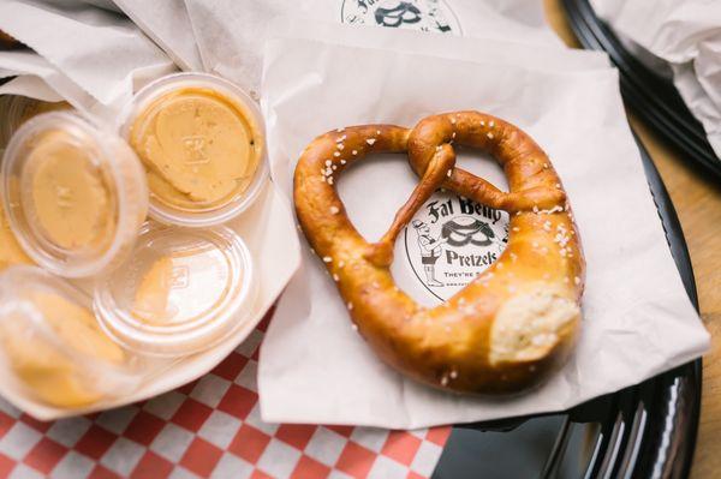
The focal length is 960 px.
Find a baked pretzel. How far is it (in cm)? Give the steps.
Pixel: (488, 306)
Endpoints: (332, 133), (560, 364)
Size in pixels = sqrt((560 - 332)**2 + (364 - 133)**2) = 325 px
True size ~ 13.5 cm
Distance from the camera = focal length * true size / size in pixels = 960 * 13.5 / 325 = 39.9 cm
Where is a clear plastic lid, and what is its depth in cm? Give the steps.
Pixel: (178, 291)
Endpoints: (101, 322), (251, 261)
Size in pixels = sqrt((251 - 101)**2 + (322 - 261)**2) = 162 px
True size ~ 6.9 cm
Distance from the camera = focal length * true size / size in pixels = 960 * 6.9 / 162 = 40.9 cm
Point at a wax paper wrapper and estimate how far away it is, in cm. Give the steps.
Pixel: (377, 189)
Endpoints: (276, 181), (680, 286)
Size in pixels = sqrt((680 - 276)**2 + (286 - 181)**2) = 417 px
True size ~ 18.9 cm
Distance from the camera = focal length * true size / size in pixels = 960 * 18.9 / 417 = 43.5 cm
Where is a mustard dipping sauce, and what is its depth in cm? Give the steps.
Pixel: (196, 148)
Endpoints: (139, 112), (250, 181)
Size in pixels = sqrt((250 - 139)**2 + (181 - 112)**2) = 131 px
True size ~ 5.8 cm
Distance from the camera = focal length * true size / size in pixels = 960 * 5.8 / 131 = 42.5 cm
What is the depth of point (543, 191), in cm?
42.3
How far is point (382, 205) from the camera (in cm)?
43.9
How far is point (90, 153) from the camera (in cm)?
38.7
